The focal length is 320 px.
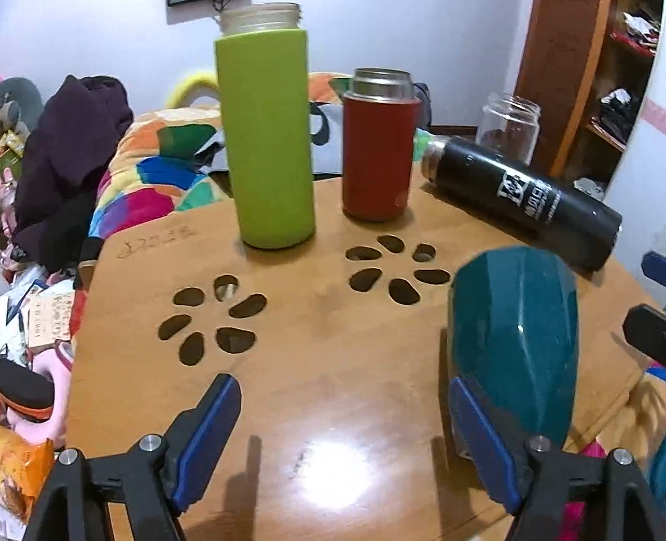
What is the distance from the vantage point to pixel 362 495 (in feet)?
0.388

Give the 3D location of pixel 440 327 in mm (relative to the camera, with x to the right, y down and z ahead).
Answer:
(67, 35, 190)

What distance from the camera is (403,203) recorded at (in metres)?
0.269

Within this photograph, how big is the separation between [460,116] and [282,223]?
7.735 ft

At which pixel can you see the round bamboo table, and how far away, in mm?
[325, 374], 168 mm

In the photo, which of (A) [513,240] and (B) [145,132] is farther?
(B) [145,132]

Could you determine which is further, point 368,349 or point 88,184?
point 88,184

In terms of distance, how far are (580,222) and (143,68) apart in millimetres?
1792

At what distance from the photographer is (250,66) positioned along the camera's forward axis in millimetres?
157

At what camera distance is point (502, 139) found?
286mm

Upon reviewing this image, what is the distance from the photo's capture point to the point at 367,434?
141 mm

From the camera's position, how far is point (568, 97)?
1498mm

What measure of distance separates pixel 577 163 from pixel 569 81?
82.6 centimetres

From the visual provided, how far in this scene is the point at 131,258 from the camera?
0.818 ft

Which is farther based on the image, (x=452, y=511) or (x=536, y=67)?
(x=536, y=67)

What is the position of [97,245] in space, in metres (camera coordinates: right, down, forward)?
(-0.357, -0.046, 0.387)

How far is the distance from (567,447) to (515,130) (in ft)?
0.976

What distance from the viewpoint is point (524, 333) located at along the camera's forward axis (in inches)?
4.09
